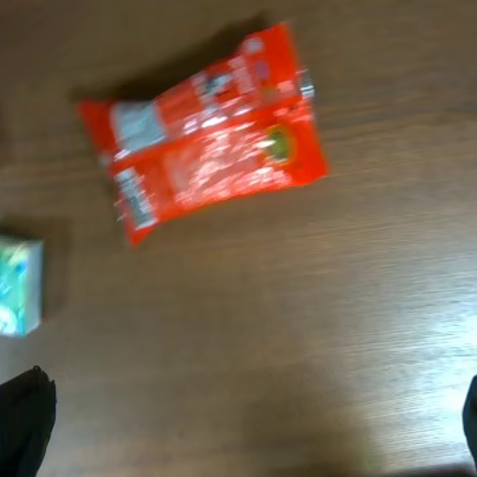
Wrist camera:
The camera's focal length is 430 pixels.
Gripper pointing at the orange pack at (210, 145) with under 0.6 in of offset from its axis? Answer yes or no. no
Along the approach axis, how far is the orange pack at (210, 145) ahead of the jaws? Around 23.0 cm to go.
